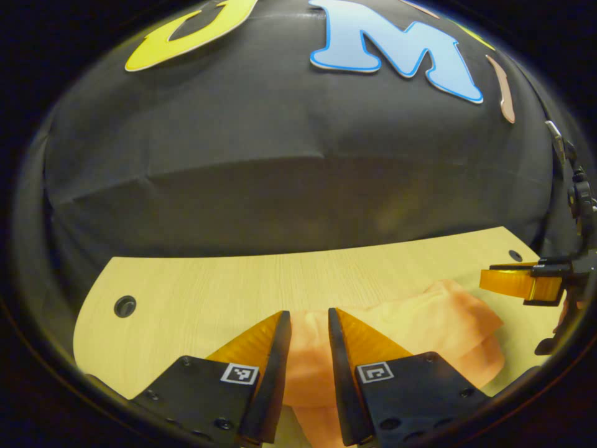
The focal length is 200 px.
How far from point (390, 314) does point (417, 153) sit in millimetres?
301

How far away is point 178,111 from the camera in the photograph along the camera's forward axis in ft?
0.729

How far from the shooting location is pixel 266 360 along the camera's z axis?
7.4 cm

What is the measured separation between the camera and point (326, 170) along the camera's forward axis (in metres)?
0.296

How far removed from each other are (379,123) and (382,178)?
108 millimetres

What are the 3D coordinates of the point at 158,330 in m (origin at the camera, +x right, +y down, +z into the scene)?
(-0.200, 0.166, 0.187)

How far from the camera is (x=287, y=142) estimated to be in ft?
0.886

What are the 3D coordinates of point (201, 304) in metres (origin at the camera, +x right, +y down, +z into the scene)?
(-0.144, 0.131, 0.243)

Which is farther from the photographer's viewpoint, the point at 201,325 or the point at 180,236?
the point at 180,236

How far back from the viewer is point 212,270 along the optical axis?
312 millimetres

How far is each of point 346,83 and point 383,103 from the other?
70 millimetres

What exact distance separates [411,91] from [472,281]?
1.346 feet

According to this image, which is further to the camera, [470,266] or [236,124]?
[470,266]

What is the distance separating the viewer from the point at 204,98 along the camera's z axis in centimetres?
21.9

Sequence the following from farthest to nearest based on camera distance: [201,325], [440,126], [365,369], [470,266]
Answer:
1. [470,266]
2. [440,126]
3. [201,325]
4. [365,369]

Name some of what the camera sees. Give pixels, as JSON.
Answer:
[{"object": "shirt", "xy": [439, 320]}]

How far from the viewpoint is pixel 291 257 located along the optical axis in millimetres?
346

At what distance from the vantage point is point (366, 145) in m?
0.281
